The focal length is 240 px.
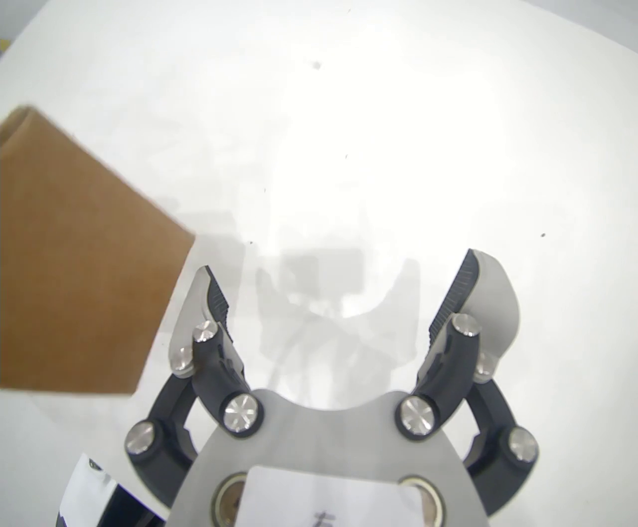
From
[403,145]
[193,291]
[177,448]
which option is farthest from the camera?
[403,145]

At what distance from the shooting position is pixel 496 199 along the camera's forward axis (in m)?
0.20

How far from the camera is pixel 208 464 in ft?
0.16

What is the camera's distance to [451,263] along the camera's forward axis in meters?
0.19

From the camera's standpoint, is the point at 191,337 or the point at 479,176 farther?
the point at 479,176

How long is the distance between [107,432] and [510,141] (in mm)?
428

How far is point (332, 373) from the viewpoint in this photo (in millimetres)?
177

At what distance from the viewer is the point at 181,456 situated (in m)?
0.06

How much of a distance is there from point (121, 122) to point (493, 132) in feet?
1.23

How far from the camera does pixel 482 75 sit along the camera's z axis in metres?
0.22

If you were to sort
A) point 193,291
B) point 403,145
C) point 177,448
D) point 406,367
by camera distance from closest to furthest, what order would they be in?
1. point 177,448
2. point 193,291
3. point 406,367
4. point 403,145

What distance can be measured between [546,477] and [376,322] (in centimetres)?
16.5

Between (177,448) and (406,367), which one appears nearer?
(177,448)

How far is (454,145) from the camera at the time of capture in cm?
20.8

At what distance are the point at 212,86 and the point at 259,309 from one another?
9.23 inches

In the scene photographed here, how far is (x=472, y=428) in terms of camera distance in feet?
0.53

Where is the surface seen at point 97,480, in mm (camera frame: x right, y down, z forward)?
(-195, 194, 164)

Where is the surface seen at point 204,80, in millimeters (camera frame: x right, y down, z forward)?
(-133, -179, 241)

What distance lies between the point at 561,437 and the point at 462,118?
0.27 metres

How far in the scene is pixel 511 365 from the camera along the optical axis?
170 mm

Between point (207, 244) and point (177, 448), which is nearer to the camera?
point (177, 448)

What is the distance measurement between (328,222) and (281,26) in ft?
0.76

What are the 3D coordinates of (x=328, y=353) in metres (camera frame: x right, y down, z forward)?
(0.001, 0.079, 0.180)
